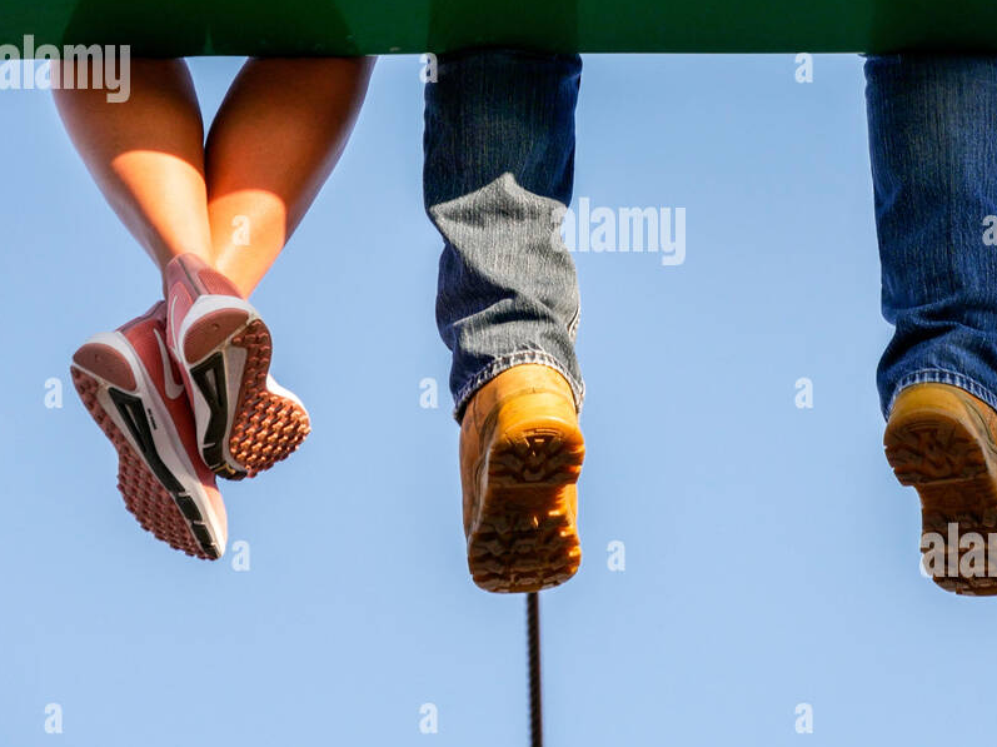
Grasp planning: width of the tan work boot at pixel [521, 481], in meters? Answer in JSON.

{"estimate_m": 0.11}

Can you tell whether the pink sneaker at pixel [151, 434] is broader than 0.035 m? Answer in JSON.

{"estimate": true}

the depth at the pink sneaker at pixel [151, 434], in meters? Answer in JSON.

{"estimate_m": 3.48}

